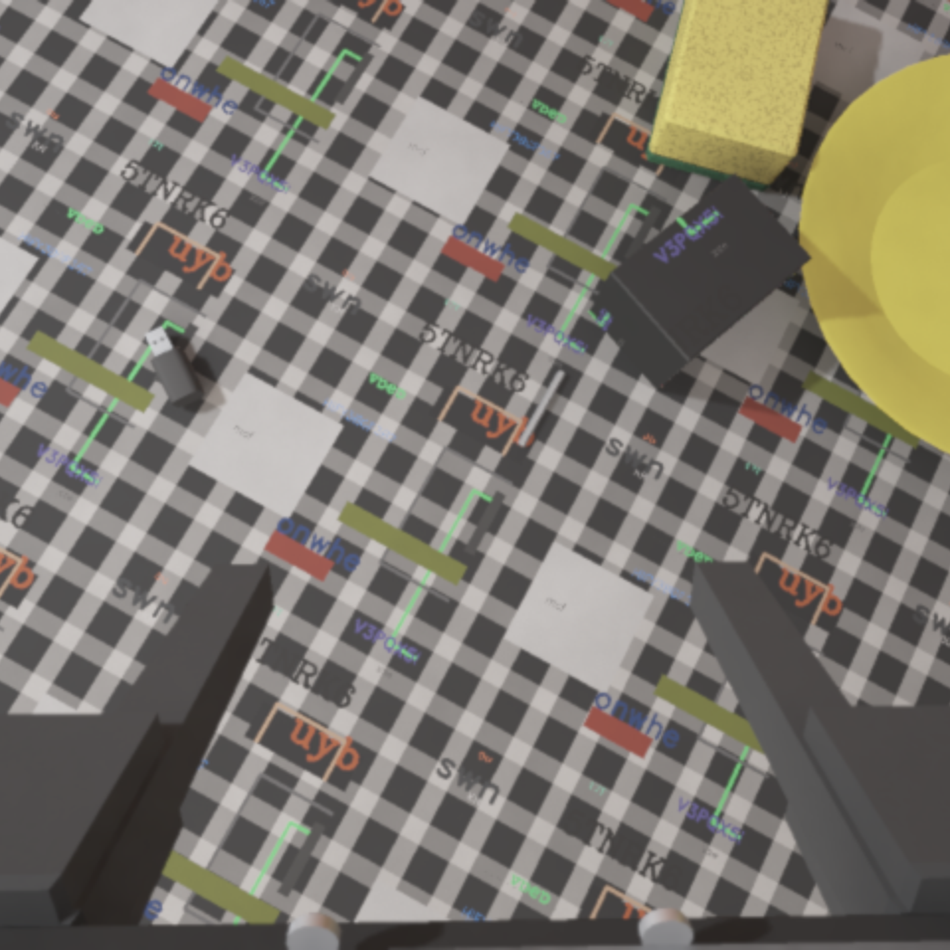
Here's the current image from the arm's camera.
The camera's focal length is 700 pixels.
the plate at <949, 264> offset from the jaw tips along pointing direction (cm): 22.4
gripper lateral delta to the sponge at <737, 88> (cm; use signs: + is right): 11.6
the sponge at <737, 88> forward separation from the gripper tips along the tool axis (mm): 229
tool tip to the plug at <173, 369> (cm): 22.0
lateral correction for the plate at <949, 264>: right
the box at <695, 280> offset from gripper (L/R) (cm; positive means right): 8.9
